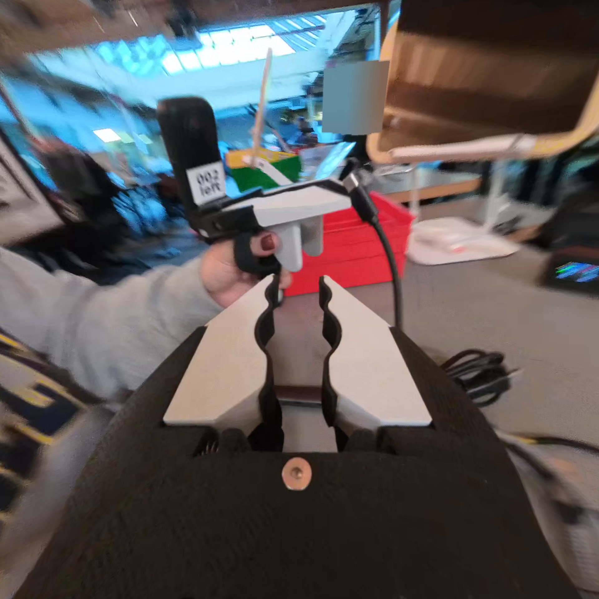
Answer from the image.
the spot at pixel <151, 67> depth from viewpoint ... 473.6 cm
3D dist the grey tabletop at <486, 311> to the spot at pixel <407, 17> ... 51.5 cm
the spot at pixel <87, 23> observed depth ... 405.5 cm
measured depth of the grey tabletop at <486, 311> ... 31.3 cm
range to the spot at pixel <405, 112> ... 46.3 cm
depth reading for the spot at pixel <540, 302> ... 31.0 cm
